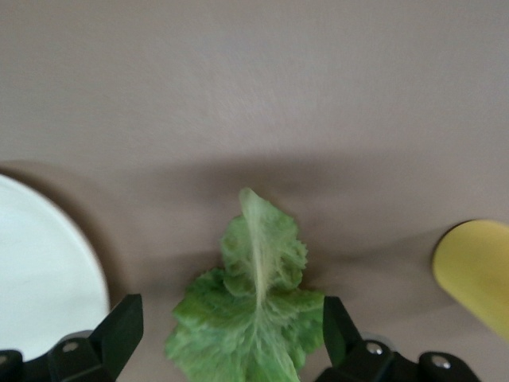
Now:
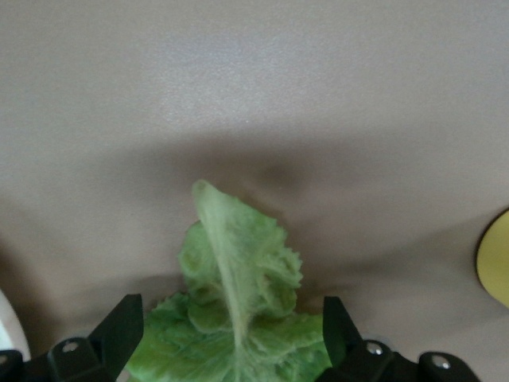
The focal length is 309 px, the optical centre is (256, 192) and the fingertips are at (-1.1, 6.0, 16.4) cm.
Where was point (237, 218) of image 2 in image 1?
[267, 215]
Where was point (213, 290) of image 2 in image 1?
[243, 266]
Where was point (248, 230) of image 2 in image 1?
[274, 224]
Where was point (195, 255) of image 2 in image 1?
[232, 240]
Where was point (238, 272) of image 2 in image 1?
[264, 252]
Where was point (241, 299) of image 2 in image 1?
[265, 272]
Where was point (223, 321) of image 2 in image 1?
[249, 288]
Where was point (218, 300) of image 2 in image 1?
[246, 273]
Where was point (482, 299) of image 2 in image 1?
[436, 290]
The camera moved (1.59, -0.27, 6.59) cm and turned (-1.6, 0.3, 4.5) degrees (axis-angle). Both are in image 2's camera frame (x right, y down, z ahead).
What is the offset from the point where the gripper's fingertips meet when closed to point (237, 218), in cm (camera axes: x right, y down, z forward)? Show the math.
Same point in image 1: (267, 215)
Lens distortion: small
Corrected for the turn = (267, 215) rotated by (1.6, -0.3, -4.5) degrees = (267, 205)
Shift in x = 267 - 237 = 30 px
Pixels from centre = 267 - 256 = 11 px
Depth = (focal length * move right - pixels from centre * move ahead) / shift = (309 * 1.59 - 11 * 6.59) / 30 = (491.31 - 72.49) / 30 = 418.82 / 30 = 14.0 cm
Right of the camera = (x - centre x) * depth / focal length = (237 - 256) * 14.0 / 309 = -0.9 cm
Down from the camera = (y - centre y) * depth / focal length = (218 - 192) * 14.0 / 309 = 1.2 cm
From the fingertips = (right, down, depth) - fingertips = (-0.9, 1.2, 14.0) - (-1.1, 6.0, 16.4) = (0.2, -4.8, -2.4) cm
Between the fingers? no
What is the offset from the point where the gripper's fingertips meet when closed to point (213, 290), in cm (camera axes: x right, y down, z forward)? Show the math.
Same point in image 1: (243, 266)
Lens distortion: small
Corrected for the turn = (243, 266) rotated by (1.6, -0.3, -4.5) degrees = (247, 258)
Shift in x = 247 - 213 = 34 px
Pixels from centre = 247 - 256 = -9 px
Depth = (focal length * move right - pixels from centre * move ahead) / shift = (309 * 1.59 - (-9) * 6.59) / 34 = (491.31 - (-59.31)) / 34 = 550.62 / 34 = 16.2 cm
Right of the camera = (x - centre x) * depth / focal length = (213 - 256) * 16.2 / 309 = -2.3 cm
Down from the camera = (y - centre y) * depth / focal length = (290 - 192) * 16.2 / 309 = 5.1 cm
From the fingertips = (right, down, depth) - fingertips = (-2.3, 5.1, 16.2) - (-1.1, 6.0, 16.4) = (-1.2, -0.9, -0.2) cm
Between the fingers? yes
